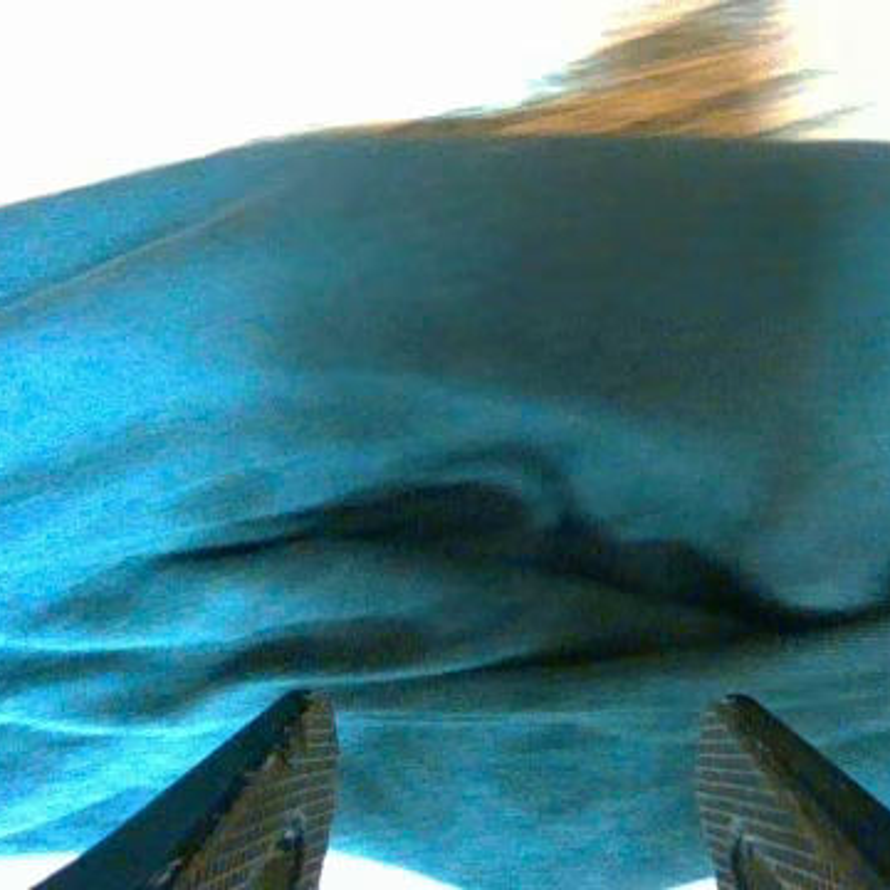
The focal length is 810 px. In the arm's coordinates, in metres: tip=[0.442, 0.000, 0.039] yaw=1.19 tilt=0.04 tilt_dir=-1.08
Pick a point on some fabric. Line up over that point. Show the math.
Fabric: pixel (525, 441)
Spot straight below the gripper: (522, 530)
Gap right in the image ≈ 0.001 m
Gap up in the image ≈ 0.017 m
Image right, in the arm's axes = (cos(yaw), sin(yaw)) = (cos(1.19), sin(1.19)) = (0.372, 0.928)
Image up, in the arm's axes = (-sin(yaw), cos(yaw)) = (-0.928, 0.372)
Move = gap right · image right + gap up · image up = 0.001 · (0.372, 0.928) + 0.017 · (-0.928, 0.372) = (-0.015, 0.007) m
Target = tip + move = (0.442, 0.000) + (-0.015, 0.007) = (0.427, 0.007) m
Distance to move = √((-0.015)² + 0.007²) = 0.017 m
Lined up before moving (within 0.02 m)? 0.017 < 0.02, so yes
